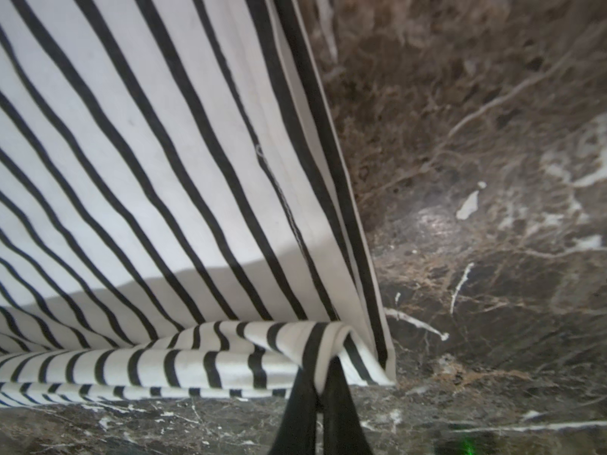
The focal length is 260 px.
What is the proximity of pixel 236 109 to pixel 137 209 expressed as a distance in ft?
0.20

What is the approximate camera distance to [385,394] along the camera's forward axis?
0.504 ft

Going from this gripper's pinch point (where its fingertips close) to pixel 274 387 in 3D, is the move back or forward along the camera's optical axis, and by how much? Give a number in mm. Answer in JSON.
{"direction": "forward", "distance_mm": 32}

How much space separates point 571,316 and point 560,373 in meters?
0.04

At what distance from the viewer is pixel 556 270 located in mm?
98

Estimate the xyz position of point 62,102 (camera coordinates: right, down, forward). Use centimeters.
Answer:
(-8.7, -4.2, 9.8)

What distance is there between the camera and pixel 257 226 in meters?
0.11

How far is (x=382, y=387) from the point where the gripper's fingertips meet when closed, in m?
0.08

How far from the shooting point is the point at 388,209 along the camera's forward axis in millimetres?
98

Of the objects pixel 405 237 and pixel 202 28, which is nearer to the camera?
pixel 202 28

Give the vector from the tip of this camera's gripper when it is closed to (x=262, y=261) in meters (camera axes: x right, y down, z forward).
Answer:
(-0.025, -0.036, 0.021)

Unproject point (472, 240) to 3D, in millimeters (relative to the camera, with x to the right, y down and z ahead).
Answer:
(68, 5, 98)

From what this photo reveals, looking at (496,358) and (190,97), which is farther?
(496,358)

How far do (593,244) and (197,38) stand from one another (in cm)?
15.7

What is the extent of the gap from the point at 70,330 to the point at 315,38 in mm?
201

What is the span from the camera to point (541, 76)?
0.233ft

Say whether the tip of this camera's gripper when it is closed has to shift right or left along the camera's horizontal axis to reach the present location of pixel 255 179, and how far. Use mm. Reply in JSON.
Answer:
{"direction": "left", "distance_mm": 25}

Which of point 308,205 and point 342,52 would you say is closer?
point 342,52

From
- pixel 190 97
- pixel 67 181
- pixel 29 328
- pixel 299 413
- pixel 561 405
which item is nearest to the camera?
pixel 299 413

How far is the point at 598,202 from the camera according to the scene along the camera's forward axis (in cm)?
8.4

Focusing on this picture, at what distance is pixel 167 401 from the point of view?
0.20 metres

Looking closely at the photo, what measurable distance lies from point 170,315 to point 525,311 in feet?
0.58

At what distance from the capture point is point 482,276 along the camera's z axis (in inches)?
4.14

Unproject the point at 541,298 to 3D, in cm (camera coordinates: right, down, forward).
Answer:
(10.4, 2.9, 10.5)

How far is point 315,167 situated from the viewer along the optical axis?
0.09m

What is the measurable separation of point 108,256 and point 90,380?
0.265ft

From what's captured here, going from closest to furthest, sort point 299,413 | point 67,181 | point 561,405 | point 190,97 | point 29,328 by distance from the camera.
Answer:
point 299,413
point 190,97
point 67,181
point 561,405
point 29,328
